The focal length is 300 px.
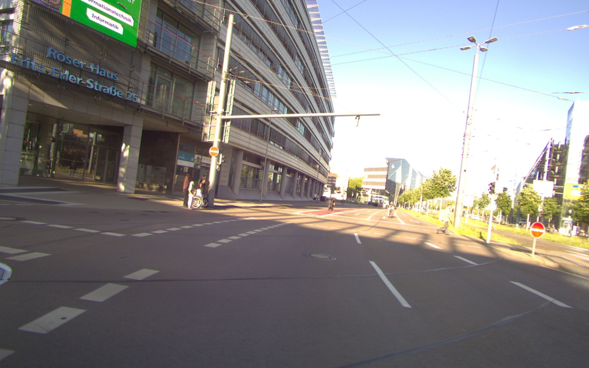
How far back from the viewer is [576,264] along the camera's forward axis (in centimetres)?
1264

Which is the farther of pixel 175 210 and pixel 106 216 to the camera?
pixel 175 210

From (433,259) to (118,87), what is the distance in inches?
637

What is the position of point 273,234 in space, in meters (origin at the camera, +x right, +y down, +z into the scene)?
(-0.69, 1.23, 9.24)

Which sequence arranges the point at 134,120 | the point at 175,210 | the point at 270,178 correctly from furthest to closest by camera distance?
the point at 270,178 → the point at 134,120 → the point at 175,210

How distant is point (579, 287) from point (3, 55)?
21.2 meters

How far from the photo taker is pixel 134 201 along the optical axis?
13878 mm

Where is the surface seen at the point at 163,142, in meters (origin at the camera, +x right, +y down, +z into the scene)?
(-9.78, -3.52, 22.29)

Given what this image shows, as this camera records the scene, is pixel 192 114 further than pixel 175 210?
Yes

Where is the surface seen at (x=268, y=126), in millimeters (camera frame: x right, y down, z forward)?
(-2653, -6271, 29819)

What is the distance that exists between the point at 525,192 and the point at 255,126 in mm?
36561

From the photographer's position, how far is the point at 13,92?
13.4m

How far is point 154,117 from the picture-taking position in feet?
62.5

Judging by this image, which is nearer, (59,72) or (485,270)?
(485,270)

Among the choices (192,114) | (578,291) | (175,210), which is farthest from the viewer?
(192,114)

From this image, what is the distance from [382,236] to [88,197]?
12.4 meters

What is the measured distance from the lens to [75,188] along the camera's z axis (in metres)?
14.6

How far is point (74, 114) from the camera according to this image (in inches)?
710

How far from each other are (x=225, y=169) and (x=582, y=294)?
77.0ft

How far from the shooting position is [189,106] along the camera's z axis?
21684mm

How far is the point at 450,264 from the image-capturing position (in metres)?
8.10

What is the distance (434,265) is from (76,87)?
700 inches

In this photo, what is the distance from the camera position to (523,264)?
1004 centimetres
